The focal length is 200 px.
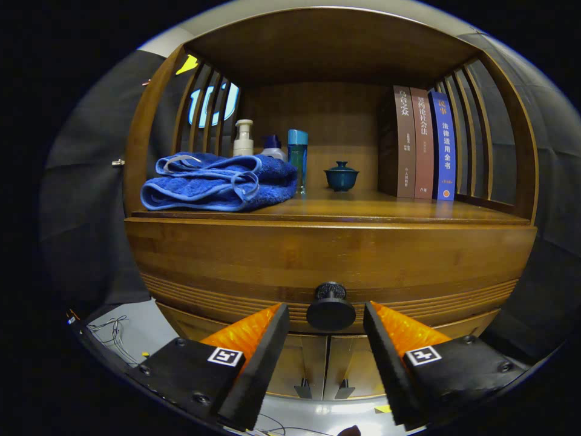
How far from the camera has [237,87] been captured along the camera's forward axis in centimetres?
44.1

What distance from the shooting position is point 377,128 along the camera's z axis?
1.412 ft

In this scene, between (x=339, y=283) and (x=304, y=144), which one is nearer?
(x=339, y=283)

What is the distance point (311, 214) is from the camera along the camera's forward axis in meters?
0.165

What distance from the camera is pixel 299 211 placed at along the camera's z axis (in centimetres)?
18.4

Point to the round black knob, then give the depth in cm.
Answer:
[330,307], 12.5 cm

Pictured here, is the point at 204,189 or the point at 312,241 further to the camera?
the point at 204,189

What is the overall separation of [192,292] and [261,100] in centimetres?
55.1

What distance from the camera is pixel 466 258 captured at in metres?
0.131

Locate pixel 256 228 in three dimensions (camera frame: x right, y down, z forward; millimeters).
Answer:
(-29, 10, 163)

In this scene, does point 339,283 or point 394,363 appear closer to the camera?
point 394,363

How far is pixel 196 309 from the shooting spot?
0.673ft

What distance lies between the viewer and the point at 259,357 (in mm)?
71

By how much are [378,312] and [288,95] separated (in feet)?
1.911

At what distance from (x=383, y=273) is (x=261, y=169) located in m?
0.167

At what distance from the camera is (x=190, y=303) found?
8.05 inches

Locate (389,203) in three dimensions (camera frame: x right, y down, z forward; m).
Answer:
(0.124, -0.022, 0.228)

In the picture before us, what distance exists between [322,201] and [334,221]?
0.286ft
